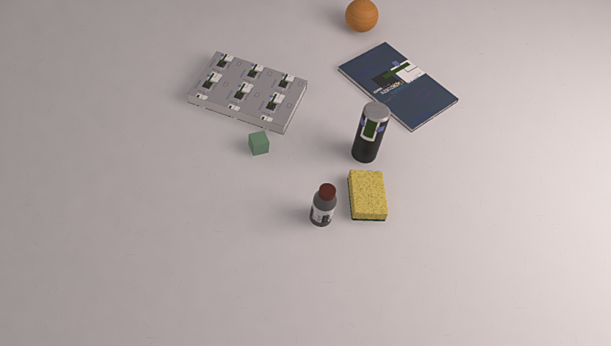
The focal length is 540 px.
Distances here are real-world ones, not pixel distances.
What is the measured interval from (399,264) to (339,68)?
0.511 metres

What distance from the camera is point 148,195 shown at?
1009 mm

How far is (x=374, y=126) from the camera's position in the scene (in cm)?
102.1

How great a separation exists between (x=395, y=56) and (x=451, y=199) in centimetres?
41.1

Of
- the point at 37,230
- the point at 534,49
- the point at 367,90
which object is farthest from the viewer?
the point at 534,49

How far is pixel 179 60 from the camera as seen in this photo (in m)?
1.235

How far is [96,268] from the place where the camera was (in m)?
0.911

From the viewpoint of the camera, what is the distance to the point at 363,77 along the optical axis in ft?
4.121

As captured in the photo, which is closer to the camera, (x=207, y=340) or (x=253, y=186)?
(x=207, y=340)

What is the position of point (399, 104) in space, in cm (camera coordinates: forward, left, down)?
(121.6, -21.0, -15.2)

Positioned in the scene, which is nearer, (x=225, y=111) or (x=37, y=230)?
(x=37, y=230)

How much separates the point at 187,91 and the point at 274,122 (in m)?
0.197

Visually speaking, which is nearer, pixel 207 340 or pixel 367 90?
pixel 207 340

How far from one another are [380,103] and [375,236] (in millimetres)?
251

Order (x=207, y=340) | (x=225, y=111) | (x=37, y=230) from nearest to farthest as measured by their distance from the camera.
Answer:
(x=207, y=340) < (x=37, y=230) < (x=225, y=111)

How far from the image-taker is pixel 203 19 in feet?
4.364

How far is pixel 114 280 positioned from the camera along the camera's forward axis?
90.3 centimetres

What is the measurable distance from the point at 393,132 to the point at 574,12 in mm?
770

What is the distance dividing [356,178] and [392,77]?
33.3 centimetres

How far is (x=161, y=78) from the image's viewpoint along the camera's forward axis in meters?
1.194

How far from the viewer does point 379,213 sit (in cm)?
101.2

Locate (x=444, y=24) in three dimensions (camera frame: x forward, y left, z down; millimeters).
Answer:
(1432, -368, -390)

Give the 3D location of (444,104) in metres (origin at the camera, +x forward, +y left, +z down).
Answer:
(1.234, -0.317, -0.156)
